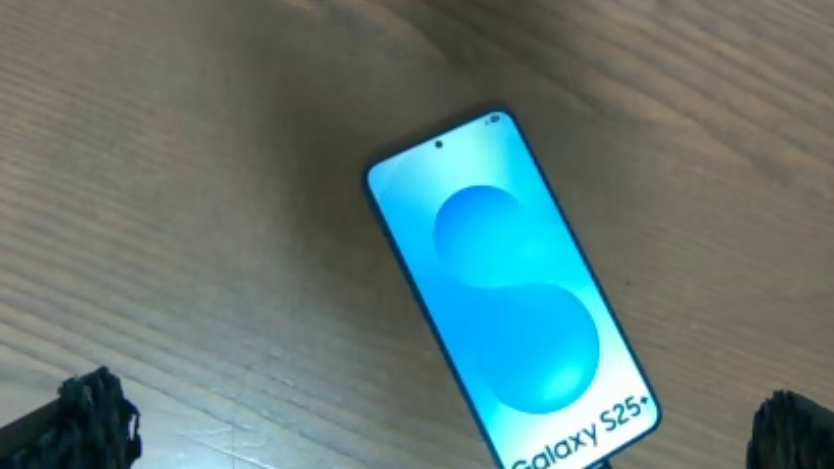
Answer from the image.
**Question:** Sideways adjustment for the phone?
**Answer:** Roughly 3.9 centimeters to the right for the phone.

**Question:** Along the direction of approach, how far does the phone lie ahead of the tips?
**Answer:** Approx. 15.6 centimeters.

